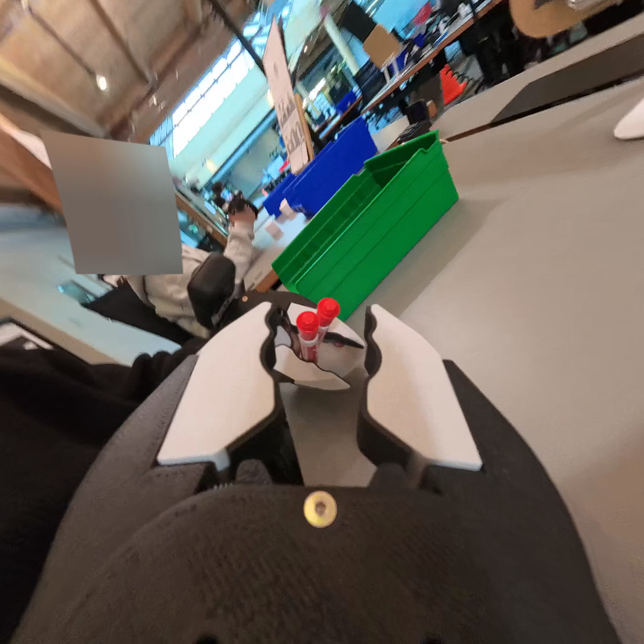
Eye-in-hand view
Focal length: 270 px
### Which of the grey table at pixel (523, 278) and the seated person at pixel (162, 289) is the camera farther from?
That would be the seated person.

